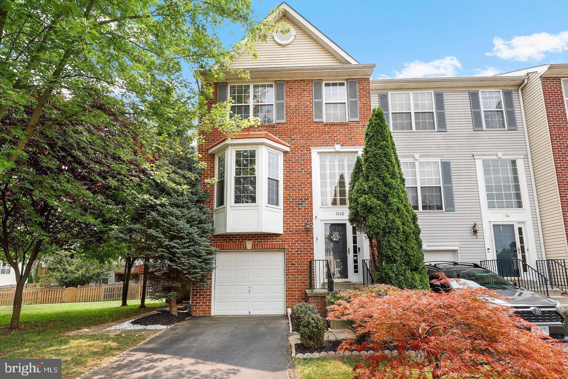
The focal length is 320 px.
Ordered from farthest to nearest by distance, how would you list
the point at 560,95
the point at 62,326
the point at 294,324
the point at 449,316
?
the point at 560,95
the point at 62,326
the point at 294,324
the point at 449,316

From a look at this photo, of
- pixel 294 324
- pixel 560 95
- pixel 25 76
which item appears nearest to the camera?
pixel 25 76

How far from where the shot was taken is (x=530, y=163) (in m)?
12.4

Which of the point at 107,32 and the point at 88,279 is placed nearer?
the point at 107,32

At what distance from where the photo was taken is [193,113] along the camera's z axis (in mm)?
8109

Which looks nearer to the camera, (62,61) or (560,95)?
(62,61)

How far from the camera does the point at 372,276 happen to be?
931cm

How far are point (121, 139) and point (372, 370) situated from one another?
727 cm

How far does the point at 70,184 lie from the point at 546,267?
15029 millimetres

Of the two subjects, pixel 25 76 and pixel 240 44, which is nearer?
pixel 25 76

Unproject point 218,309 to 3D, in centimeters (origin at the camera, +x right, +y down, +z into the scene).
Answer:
(-214, 392, 1055)

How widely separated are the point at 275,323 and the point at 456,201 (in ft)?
26.8

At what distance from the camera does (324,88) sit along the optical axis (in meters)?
12.0

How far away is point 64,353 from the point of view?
649 cm

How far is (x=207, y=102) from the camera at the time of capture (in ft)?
38.6

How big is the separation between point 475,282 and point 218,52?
906cm

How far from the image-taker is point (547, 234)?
1166 centimetres

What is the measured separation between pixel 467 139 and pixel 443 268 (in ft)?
19.7

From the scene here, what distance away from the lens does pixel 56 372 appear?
529 cm

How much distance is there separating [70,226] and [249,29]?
8.38 m

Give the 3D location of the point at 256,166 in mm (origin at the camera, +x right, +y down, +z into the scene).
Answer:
(-906, -750, 10688)

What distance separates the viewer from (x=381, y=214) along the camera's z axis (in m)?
8.46

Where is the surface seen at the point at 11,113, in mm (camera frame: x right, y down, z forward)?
(-6222, -1726, 7387)
